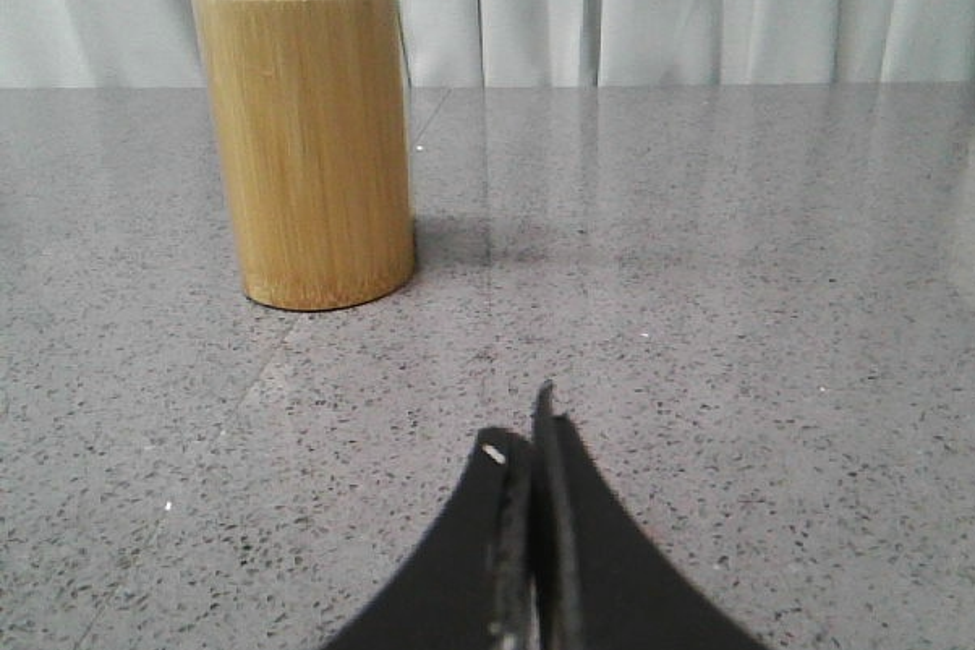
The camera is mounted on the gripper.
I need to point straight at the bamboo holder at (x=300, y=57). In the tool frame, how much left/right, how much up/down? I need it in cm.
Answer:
8.6 centimetres left, then 3.8 centimetres up
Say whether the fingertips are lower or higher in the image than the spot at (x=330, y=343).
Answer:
lower
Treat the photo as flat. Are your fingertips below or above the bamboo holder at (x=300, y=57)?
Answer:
below
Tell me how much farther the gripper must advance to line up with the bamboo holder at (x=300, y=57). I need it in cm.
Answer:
21.6 centimetres
